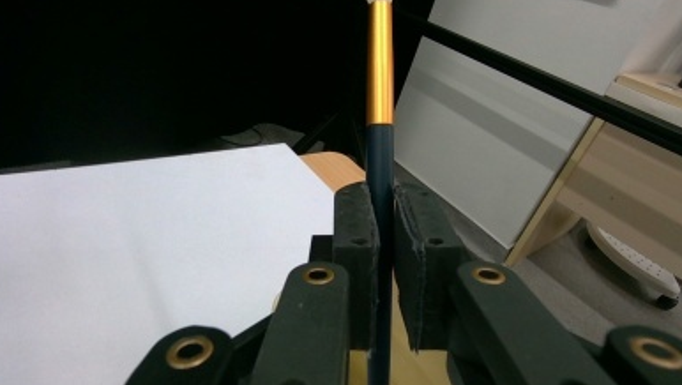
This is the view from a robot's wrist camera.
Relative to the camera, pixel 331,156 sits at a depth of 0.560 metres.
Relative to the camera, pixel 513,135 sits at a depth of 1.308 metres.
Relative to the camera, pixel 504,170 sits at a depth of 1.360 metres.
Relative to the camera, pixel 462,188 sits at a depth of 1.521 metres.
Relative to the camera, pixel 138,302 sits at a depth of 0.273 metres.
